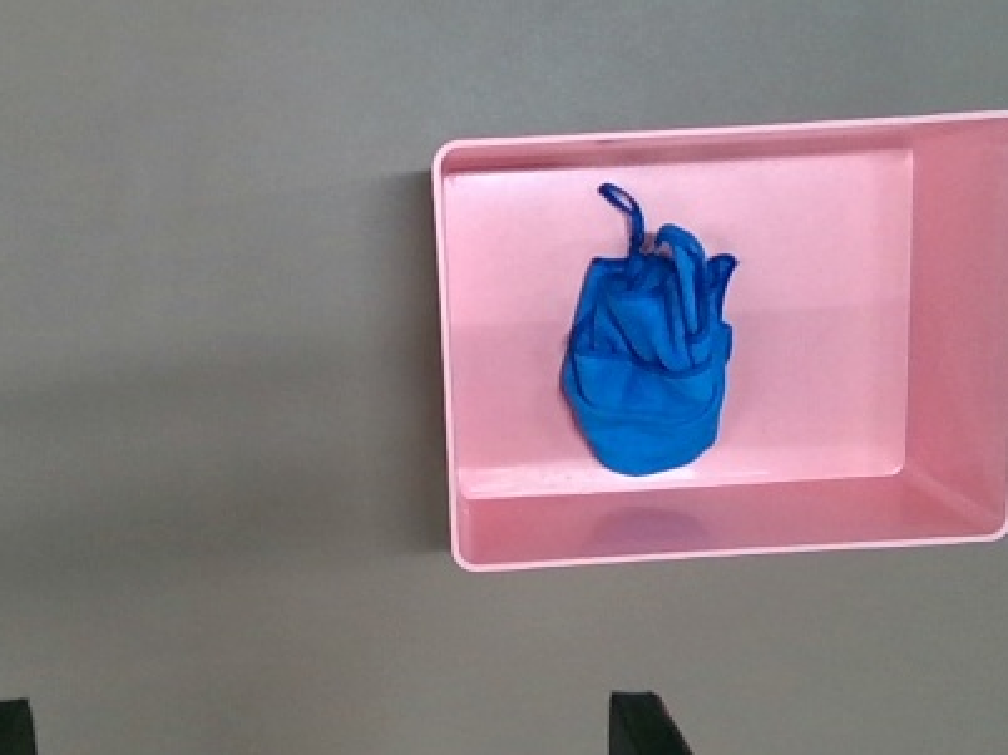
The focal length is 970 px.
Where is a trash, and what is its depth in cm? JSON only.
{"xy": [643, 357], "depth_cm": 60.8}
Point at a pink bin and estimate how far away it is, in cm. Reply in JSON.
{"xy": [971, 332], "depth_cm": 56.6}
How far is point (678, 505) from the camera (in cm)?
62.5
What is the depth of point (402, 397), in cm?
64.0
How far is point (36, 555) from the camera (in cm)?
66.0
